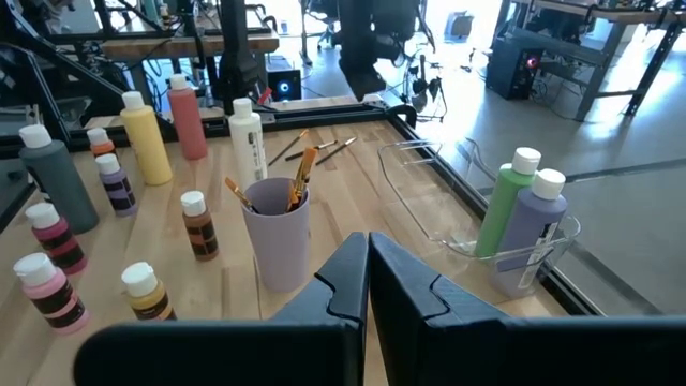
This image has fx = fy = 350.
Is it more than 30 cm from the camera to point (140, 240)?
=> yes
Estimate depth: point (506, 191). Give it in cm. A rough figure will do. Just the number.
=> 41
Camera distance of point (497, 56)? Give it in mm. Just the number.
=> 3280
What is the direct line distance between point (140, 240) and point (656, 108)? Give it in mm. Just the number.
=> 4182
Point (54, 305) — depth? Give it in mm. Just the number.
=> 356
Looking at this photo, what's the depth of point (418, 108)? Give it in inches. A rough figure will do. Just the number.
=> 101
